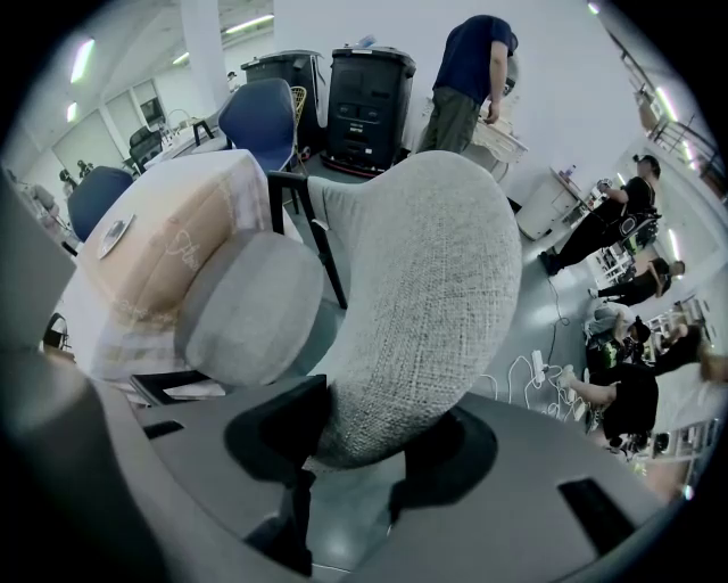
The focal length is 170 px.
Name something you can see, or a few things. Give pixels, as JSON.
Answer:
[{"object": "backrest", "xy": [420, 285]}]

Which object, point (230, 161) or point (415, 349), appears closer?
point (415, 349)

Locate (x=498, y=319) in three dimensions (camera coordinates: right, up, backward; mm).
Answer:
(55, -9, -56)

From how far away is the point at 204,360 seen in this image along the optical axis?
299mm

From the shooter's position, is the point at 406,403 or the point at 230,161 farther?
the point at 230,161

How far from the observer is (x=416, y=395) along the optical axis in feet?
0.201

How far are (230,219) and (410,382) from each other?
1.668 feet

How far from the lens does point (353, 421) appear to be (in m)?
0.074

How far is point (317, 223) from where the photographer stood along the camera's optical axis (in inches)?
14.65

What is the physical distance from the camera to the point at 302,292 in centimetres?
40.6

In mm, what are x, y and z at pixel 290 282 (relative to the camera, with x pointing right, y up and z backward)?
(-168, 31, -410)

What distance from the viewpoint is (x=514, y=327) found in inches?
36.07

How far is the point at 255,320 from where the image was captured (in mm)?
357

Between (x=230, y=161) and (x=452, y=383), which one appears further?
(x=230, y=161)

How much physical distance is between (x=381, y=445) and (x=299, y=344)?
0.324m

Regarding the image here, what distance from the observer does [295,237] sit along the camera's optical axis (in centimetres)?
62.0

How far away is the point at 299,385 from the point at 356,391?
2.8 cm

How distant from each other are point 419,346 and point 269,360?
0.359 m
